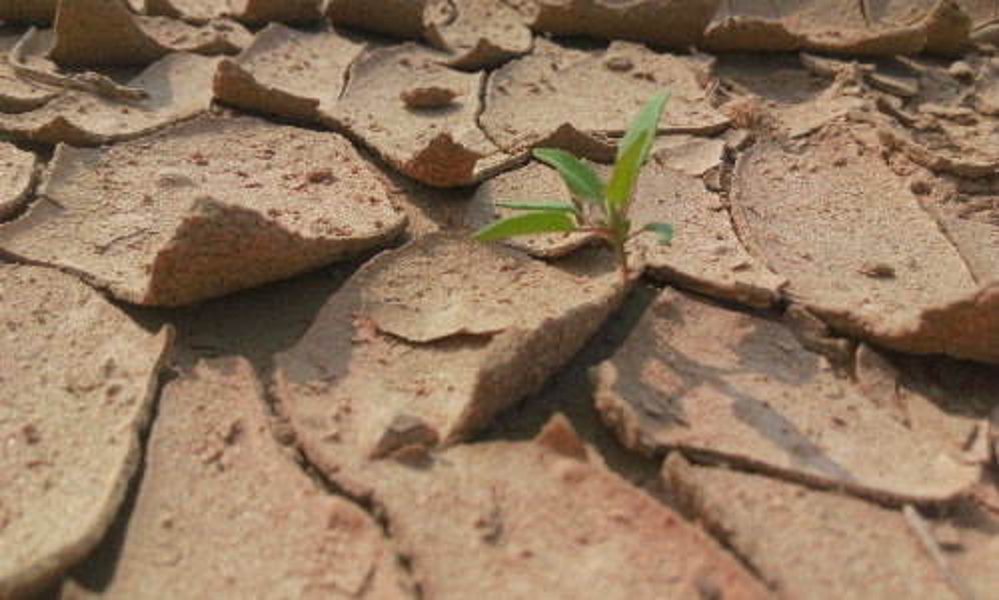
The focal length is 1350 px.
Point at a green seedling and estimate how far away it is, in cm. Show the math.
Position in the image: (592, 195)
Opposite edges: (480, 241), (668, 97)
Apparent span = sqrt((668 - 480)**2 + (241 - 97)**2) = 237 px
True span ~ 5.6 cm
Depth = focal length * true span / apparent span = 1350 * 5.6 / 237 = 31.9 cm
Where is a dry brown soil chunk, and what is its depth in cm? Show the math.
Position in the image: (764, 405)
Opposite edges: (616, 353), (972, 481)
Apparent span = sqrt((972 - 616)**2 + (481 - 353)**2) = 378 px
True span ~ 8.3 cm
Depth = focal length * true span / apparent span = 1350 * 8.3 / 378 = 29.6 cm
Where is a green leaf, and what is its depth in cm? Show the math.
Position in the image: (526, 225)
Opposite edges: (472, 235), (572, 221)
Apparent span = sqrt((572 - 472)**2 + (235 - 221)**2) = 101 px
True span ~ 2.3 cm
Depth = focal length * true span / apparent span = 1350 * 2.3 / 101 = 30.7 cm
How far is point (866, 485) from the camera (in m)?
0.278
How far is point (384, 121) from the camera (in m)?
0.401
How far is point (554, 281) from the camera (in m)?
0.330
